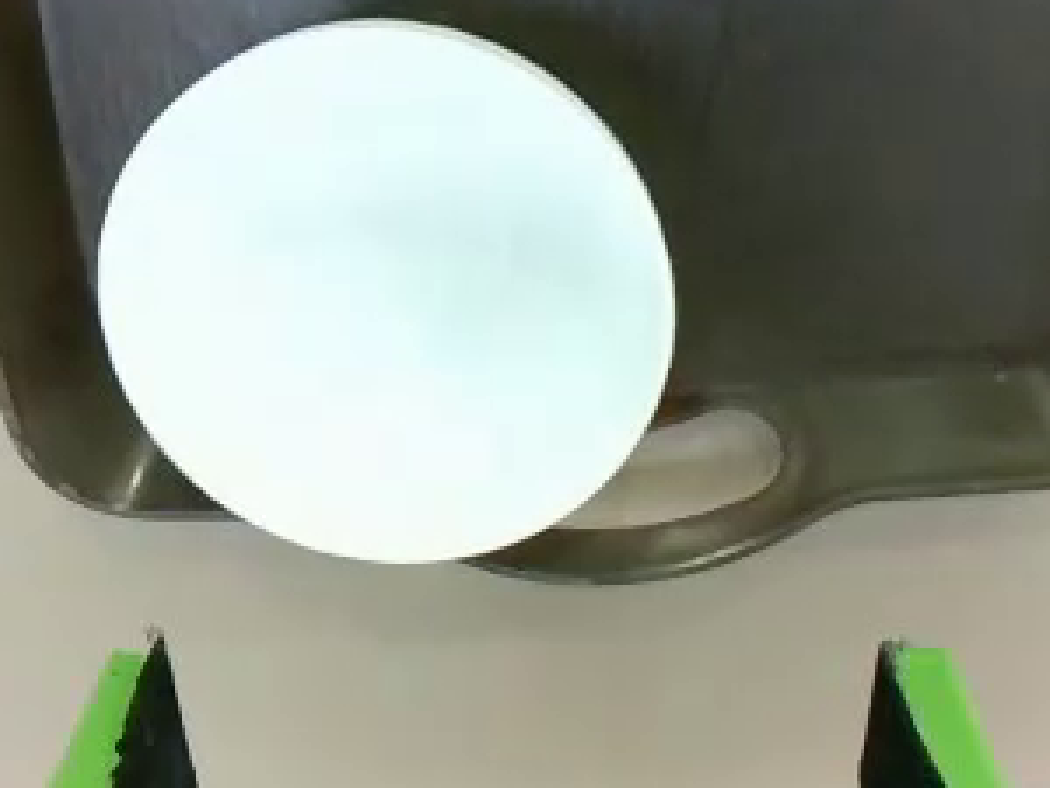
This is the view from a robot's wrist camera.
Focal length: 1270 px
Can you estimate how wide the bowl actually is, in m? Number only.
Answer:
0.112
